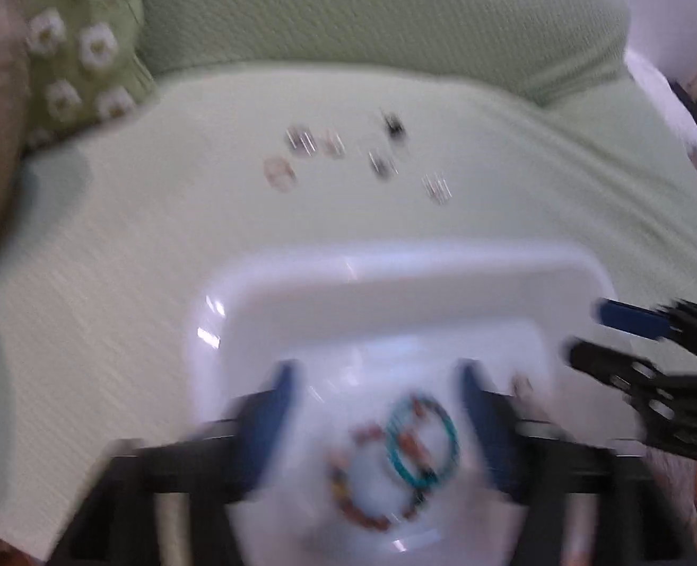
The spot at pixel [342, 478] vs the spot at pixel [255, 468], which is nearer the lens?
the spot at pixel [255, 468]
Which is nearer to the camera, would you say: the spot at pixel [402, 342] or the spot at pixel [365, 457]?
the spot at pixel [365, 457]
Which of the spot at pixel [451, 519] and the spot at pixel [145, 465] is the camera farther from?
the spot at pixel [451, 519]
Estimate the distance from the camera to the spot at pixel [587, 86]. Give it in cm.
38.9 centimeters
If you stretched a string from the spot at pixel [365, 457] straight to the spot at pixel [342, 478], how long would it be? Give it in cm.
2.1 centimeters
What distance separates the spot at pixel [402, 342] from the spot at pixel [255, 468]? Give it in cm.
15.7 centimeters
